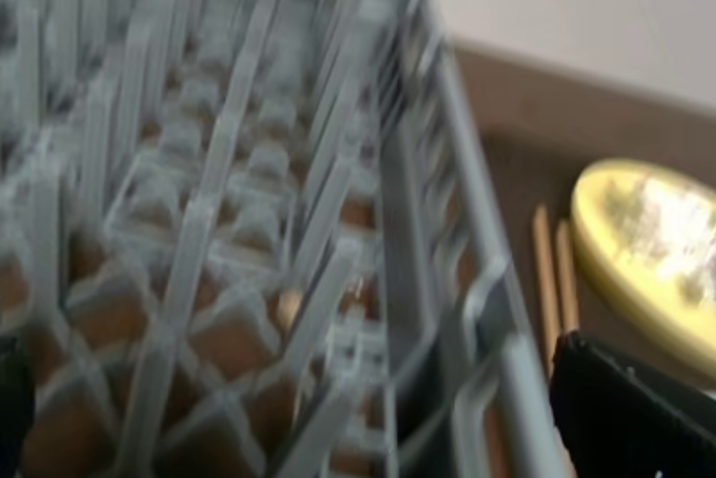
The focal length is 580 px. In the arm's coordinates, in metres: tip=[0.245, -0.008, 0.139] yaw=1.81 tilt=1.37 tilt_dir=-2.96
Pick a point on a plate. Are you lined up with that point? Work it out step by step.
Plate: pixel (686, 326)
Spot straight below the gripper: below the image
Error right in the image ≈ 0.286 m
Error up in the image ≈ 0.158 m
Image right, in the arm's axes = (cos(yaw), sin(yaw)) = (cos(1.81), sin(1.81)) = (-0.237, 0.972)
Image up, in the arm's axes = (-sin(yaw), cos(yaw)) = (-0.972, -0.237)
Move = error right · image right + error up · image up = 0.286 · (-0.237, 0.972) + 0.158 · (-0.972, -0.237) = (-0.221, 0.241) m
Goal = tip + move = (0.245, -0.008) + (-0.221, 0.241) = (0.024, 0.233) m
Distance to move = √((-0.221)² + 0.241²) = 0.327 m
Lined up (within 0.02 m)? 0.327 ≥ 0.02, so no
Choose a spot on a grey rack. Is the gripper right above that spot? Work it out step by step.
Grey rack: pixel (165, 42)
Spot straight below the gripper: below the image
Error right in the image ≈ -0.053 m
Error up in the image ≈ 0.300 m
Image right, in the arm's axes = (cos(yaw), sin(yaw)) = (cos(1.81), sin(1.81)) = (-0.237, 0.972)
Image up, in the arm's axes = (-sin(yaw), cos(yaw)) = (-0.972, -0.237)
Move = error right · image right + error up · image up = -0.053 · (-0.237, 0.972) + 0.300 · (-0.972, -0.237) = (-0.279, -0.123) m
Goal = tip + move = (0.245, -0.008) + (-0.279, -0.123) = (-0.034, -0.131) m
Distance to move = √((-0.279)² + (-0.123)²) = 0.305 m
Lined up (within 0.02 m)? 0.305 ≥ 0.02, so no
